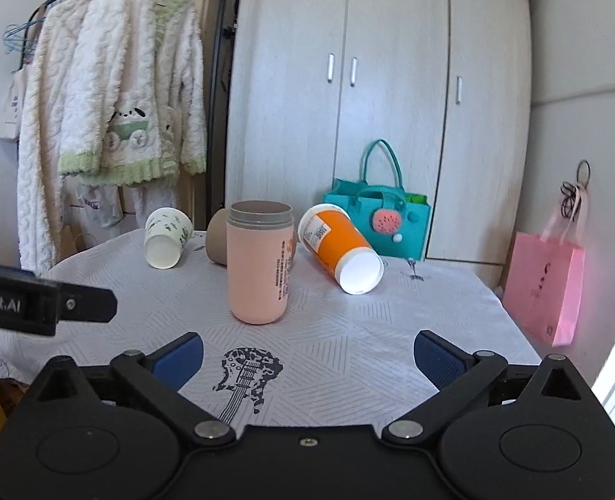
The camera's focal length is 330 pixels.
(1) In three-dimensional space, how far apart are the point at x=475, y=265 and the tipped orange cup @ x=339, y=246? Round it.
Solution: Approx. 94 centimeters.
(2) Between the point at x=430, y=103 and the point at x=174, y=334, how far is it? Round it.
Solution: Approx. 102 centimeters.
(3) distance the point at x=270, y=187 and the point at x=108, y=251
Round it.
Solution: Approx. 69 centimeters.
